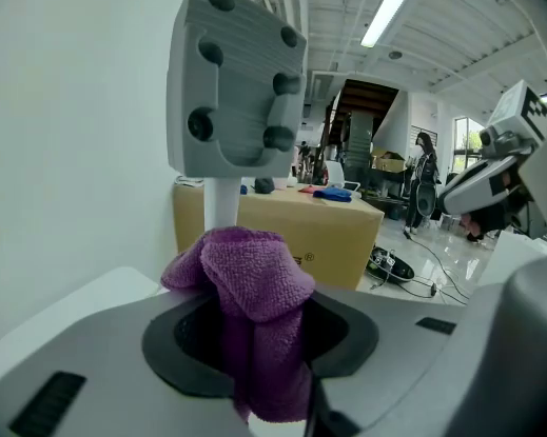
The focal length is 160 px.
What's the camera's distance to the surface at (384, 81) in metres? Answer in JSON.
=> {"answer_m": 2.13}
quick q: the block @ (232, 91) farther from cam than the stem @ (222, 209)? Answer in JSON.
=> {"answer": false}
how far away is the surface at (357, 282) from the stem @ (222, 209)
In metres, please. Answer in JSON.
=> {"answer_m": 0.67}
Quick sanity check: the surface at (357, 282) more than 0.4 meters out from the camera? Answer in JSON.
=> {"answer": true}
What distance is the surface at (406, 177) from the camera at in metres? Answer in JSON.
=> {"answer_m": 2.43}
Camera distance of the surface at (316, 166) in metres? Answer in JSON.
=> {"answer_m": 4.15}
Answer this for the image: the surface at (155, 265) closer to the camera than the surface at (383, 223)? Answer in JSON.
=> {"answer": true}
